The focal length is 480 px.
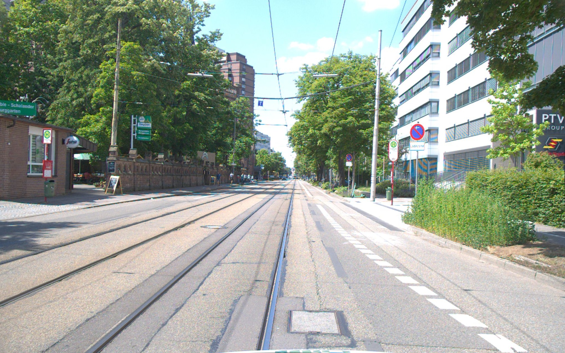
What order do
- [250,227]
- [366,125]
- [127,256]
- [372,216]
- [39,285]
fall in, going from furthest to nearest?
[366,125], [372,216], [250,227], [127,256], [39,285]

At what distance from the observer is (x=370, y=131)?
126 feet

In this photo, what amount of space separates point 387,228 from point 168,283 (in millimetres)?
10498

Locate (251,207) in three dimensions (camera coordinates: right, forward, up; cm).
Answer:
(-171, 2270, -156)

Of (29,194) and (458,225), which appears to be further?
(29,194)

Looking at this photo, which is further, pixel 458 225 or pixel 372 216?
pixel 372 216

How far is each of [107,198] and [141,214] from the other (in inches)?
381

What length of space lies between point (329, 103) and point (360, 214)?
22.5 metres

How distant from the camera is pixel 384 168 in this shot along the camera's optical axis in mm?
64093

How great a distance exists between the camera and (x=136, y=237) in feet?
37.2

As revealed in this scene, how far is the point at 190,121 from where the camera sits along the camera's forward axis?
58795 mm

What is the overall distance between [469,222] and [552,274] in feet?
14.8

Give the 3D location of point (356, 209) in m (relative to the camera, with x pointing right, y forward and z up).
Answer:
(3.68, 25.09, -1.82)

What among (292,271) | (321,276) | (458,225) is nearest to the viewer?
(321,276)

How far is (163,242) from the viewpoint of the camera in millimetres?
10629

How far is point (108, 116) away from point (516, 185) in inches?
1109

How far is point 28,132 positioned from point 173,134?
27.0 m

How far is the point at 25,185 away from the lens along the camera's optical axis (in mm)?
21797

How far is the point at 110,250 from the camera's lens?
370 inches

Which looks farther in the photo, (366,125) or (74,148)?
(366,125)

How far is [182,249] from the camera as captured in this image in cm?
980

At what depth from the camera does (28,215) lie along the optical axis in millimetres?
16355

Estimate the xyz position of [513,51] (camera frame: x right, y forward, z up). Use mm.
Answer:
(5835, 12220, 3010)
